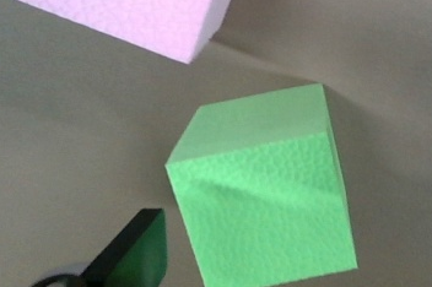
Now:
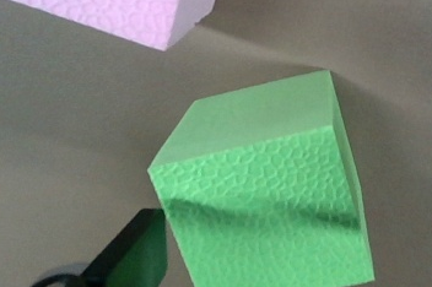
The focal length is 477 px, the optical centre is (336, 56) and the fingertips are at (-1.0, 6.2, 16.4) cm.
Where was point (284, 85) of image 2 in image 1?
[282, 95]
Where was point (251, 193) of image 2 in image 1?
[254, 188]
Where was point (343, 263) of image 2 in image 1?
[330, 252]
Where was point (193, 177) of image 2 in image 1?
[205, 173]
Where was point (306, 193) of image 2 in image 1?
[302, 189]
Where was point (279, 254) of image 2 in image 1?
[275, 243]
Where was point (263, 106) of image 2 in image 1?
[264, 113]
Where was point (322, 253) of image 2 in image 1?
[312, 243]
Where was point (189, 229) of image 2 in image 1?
[198, 219]
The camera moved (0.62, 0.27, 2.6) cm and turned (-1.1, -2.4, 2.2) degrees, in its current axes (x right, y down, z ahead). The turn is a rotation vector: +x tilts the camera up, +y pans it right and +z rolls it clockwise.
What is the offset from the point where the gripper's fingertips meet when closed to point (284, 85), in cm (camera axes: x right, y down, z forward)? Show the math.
Match in image 1: (282, 95)
Lens distortion: small
Without the rotation = (282, 95) rotated by (1.1, 2.4, -2.2) degrees = (304, 87)
Disparity in x = 304 − 284 = 20 px
Pixels from centre = 304 − 336 = -32 px
Depth = (focal length × move right − pixels from centre × move ahead) / disparity = (477 × 0.62 − (-32) × 2.6) / 20 = (295.74 − (-83.2)) / 20 = 378.94 / 20 = 18.9 cm
Right of the camera = (x − centre x) × depth / focal length = (284 − 336) × 18.9 / 477 = -2.1 cm
Down from the camera = (y − centre y) × depth / focal length = (85 − 56) × 18.9 / 477 = 1.1 cm
Offset = (right, down, depth) − fingertips = (-2.1, 1.1, 18.9) − (-1.0, 6.2, 16.4) = (-1.1, -5.1, 2.5) cm
Between the fingers? no
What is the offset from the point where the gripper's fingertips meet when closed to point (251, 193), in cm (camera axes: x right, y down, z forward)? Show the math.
Match in image 1: (254, 188)
Lens distortion: small
Without the rotation = (254, 188) rotated by (1.1, 2.4, -2.2) degrees = (280, 180)
Disparity in x = 280 − 251 = 29 px
Pixels from centre = 280 − 336 = -56 px
Depth = (focal length × move right − pixels from centre × move ahead) / disparity = (477 × 0.62 − (-56) × 2.6) / 29 = (295.74 − (-145.6)) / 29 = 441.34 / 29 = 15.2 cm
Right of the camera = (x − centre x) × depth / focal length = (251 − 336) × 15.2 / 477 = -2.7 cm
Down from the camera = (y − centre y) × depth / focal length = (193 − 56) × 15.2 / 477 = 4.4 cm
Offset = (right, down, depth) − fingertips = (-2.7, 4.4, 15.2) − (-1.0, 6.2, 16.4) = (-1.7, -1.8, -1.2) cm
Between the fingers? no
